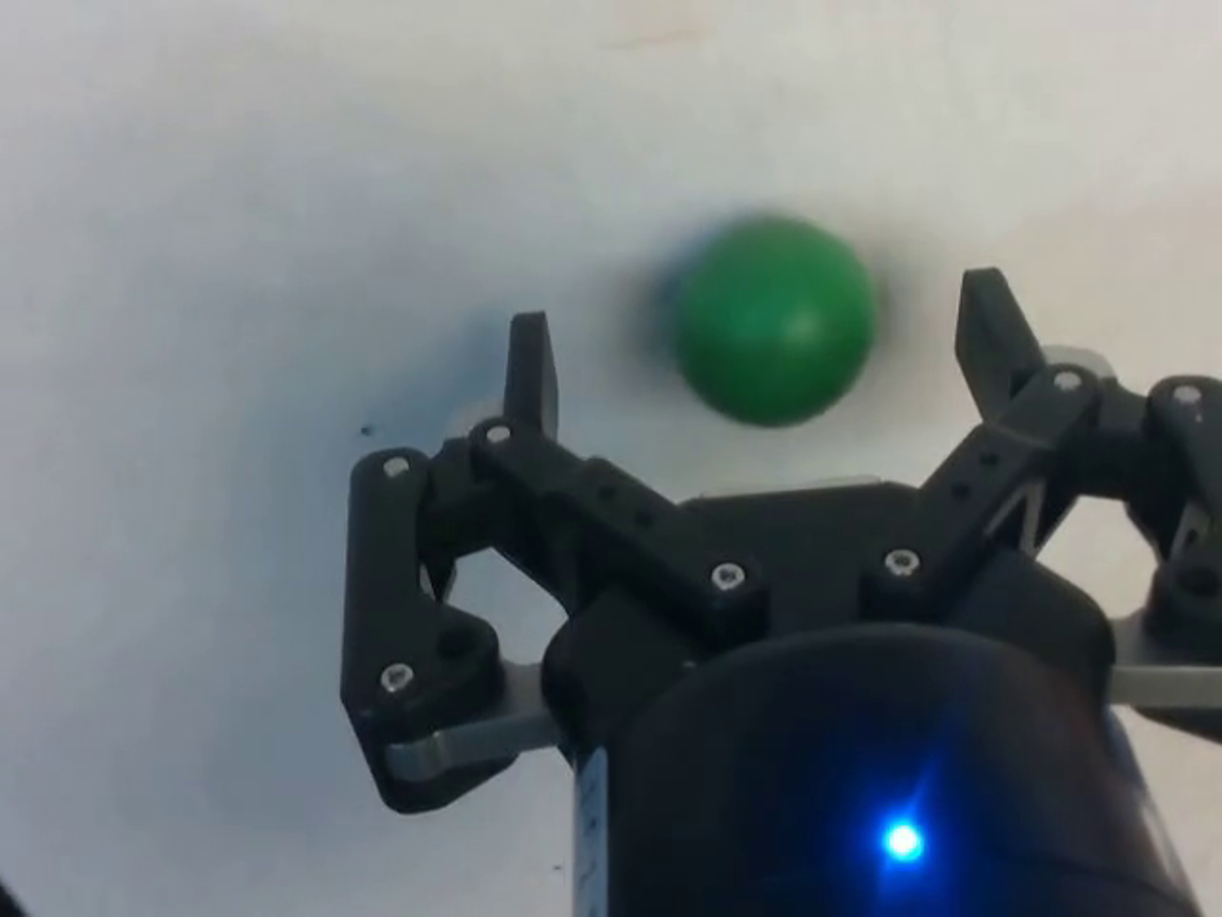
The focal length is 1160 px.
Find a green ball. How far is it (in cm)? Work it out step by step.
Position in the image: (778, 297)
Opposite edges: (777, 218), (777, 425)
Span in the image = 425 − 218 = 207 px
True span ≈ 4.3 cm
Depth = focal length × true span ÷ span in the image = 1160 × 4.3 ÷ 207 = 24.1 cm
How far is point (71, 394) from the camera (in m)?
0.280
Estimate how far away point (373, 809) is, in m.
0.372
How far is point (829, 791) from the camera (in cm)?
10.4
